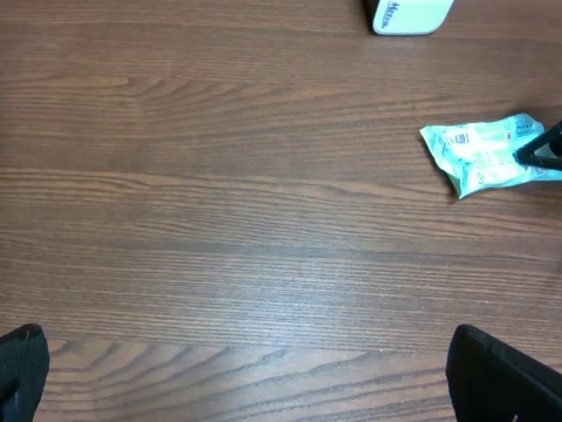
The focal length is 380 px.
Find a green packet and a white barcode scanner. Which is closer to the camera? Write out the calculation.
Green packet: pixel (472, 147), depth ≈ 39.7 cm
White barcode scanner: pixel (402, 16), depth ≈ 45.1 cm
Depths: 39.7 < 45.1
Closer: green packet
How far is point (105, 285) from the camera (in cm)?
33.8
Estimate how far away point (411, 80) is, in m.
0.45
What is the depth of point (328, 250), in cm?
35.8
